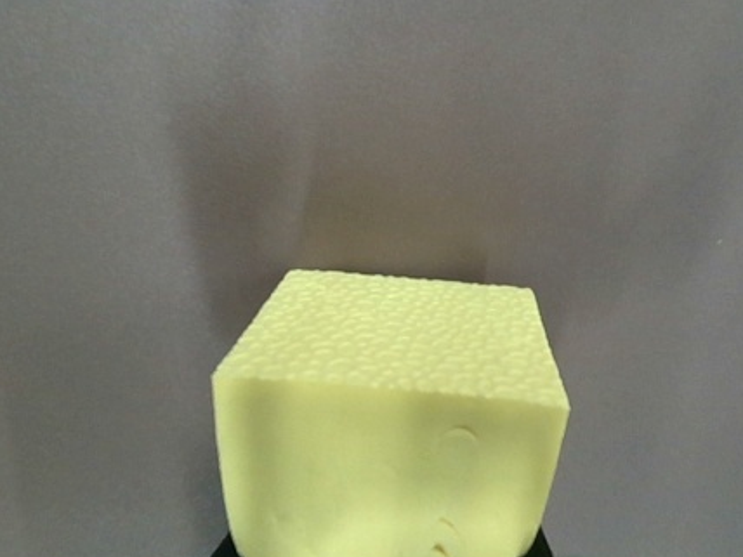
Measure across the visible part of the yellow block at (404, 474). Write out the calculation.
Actual span ≈ 5.8 cm
Endpoints: (221, 460), (548, 485)
Apparent span = √((548 - 221)² + (485 - 460)²) = 328 px
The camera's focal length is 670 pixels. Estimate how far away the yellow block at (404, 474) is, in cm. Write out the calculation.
Depth = focal length · actual span / apparent span = 670 · 5.8 / 328 = 11.8 cm
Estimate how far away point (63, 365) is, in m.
0.171
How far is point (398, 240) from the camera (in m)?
0.169
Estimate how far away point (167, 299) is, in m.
0.168
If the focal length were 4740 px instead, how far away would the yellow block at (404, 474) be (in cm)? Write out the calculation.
Depth = focal length · actual span / apparent span = 4740 · 5.8 / 328 = 83.8 cm
